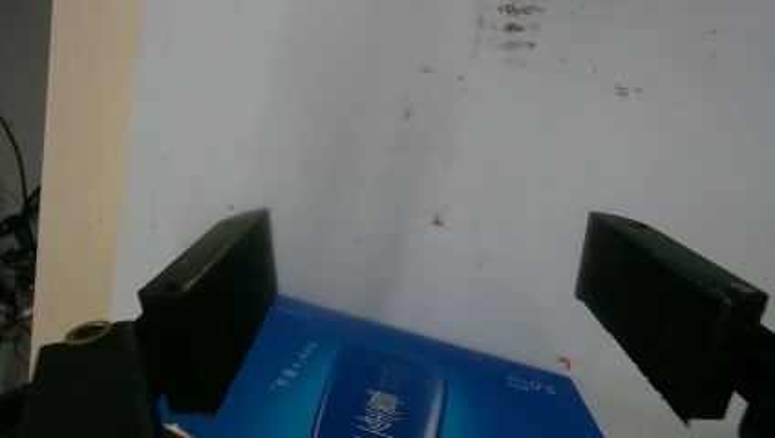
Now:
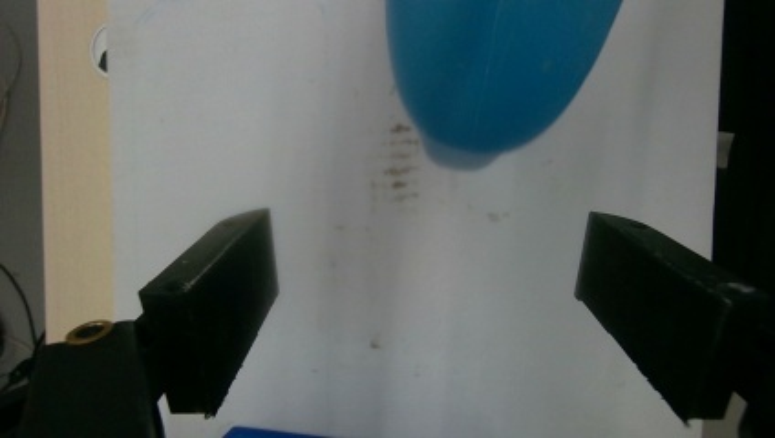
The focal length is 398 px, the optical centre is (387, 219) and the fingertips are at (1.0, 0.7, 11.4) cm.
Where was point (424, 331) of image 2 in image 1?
[502, 215]
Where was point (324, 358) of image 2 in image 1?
[374, 227]
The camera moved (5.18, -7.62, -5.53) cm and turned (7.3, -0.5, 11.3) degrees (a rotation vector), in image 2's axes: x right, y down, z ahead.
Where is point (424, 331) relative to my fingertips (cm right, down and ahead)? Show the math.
Same point in image 1: (502, 215)
Lens distortion: small
Without the rotation = (502, 215) rotated by (-7.3, 0.5, -11.3) degrees = (508, 243)
Shift in y = 243 − 331 = -88 px
Pixels from centre = 243 − 219 = 24 px
Depth = (focal length × move down − pixels from centre × move ahead) ÷ shift = (398 × (-7.62) − 24 × (-5.53)) ÷ (-88) = (-3032.76 − (-132.72)) ÷ (-88) = -2900.04 ÷ (-88) = 33.0 cm
Right of the camera = (x − centre x) × depth ÷ focal length = (424 − 387) × 33.0 ÷ 398 = 3.1 cm
Down from the camera = (y − centre y) × depth ÷ focal length = (331 − 219) × 33.0 ÷ 398 = 9.3 cm
From the fingertips = (right, down, depth) − fingertips = (3.1, 9.3, 33.0) − (1.0, 0.7, 11.4) = (2.1, 8.6, 21.6) cm
Between the fingers? no
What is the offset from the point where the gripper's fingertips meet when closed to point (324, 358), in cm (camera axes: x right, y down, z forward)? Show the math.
Same point in image 1: (374, 227)
Lens distortion: small
Without the rotation = (374, 227) rotated by (-7.3, 0.5, -11.3) degrees = (384, 280)
Shift in y = 280 − 358 = -78 px
Pixels from centre = 280 − 219 = 61 px
Depth = (focal length × move down − pixels from centre × move ahead) ÷ shift = (398 × (-7.62) − 61 × (-5.53)) ÷ (-78) = (-3032.76 − (-337.33)) ÷ (-78) = -2695.43 ÷ (-78) = 34.6 cm
Right of the camera = (x − centre x) × depth ÷ focal length = (324 − 387) × 34.6 ÷ 398 = -5.5 cm
Down from the camera = (y − centre y) × depth ÷ focal length = (358 − 219) × 34.6 ÷ 398 = 12.1 cm
From the fingertips = (right, down, depth) − fingertips = (-5.5, 12.1, 34.6) − (1.0, 0.7, 11.4) = (-6.5, 11.4, 23.2) cm
Between the fingers? no
